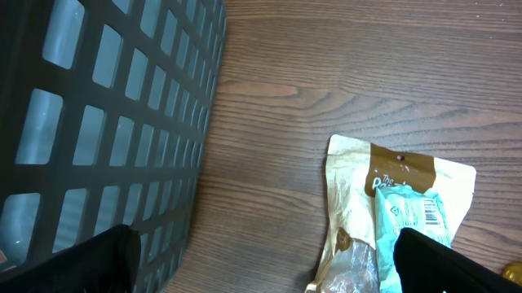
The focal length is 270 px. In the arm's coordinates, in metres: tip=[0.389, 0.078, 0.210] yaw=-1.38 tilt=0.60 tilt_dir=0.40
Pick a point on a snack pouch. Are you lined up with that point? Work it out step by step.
Snack pouch: pixel (367, 167)
Where the gripper would land if it went straight down: (286, 199)
Error right in the image ≈ 0.084 m
Error up in the image ≈ 0.037 m
Image right, in the arm's axes = (cos(yaw), sin(yaw)) = (cos(-1.38), sin(-1.38)) = (0.190, -0.982)
Image up, in the arm's axes = (-sin(yaw), cos(yaw)) = (0.982, 0.190)
Move = error right * image right + error up * image up = 0.084 * (0.190, -0.982) + 0.037 * (0.982, 0.190) = (0.052, -0.075) m
Goal = tip + move = (0.389, 0.078) + (0.052, -0.075) = (0.441, 0.003) m
Length of the move = sqrt(0.052^2 + (-0.075)^2) = 0.091 m
Lined up (within 0.02 m)? 0.091 >= 0.02, so no
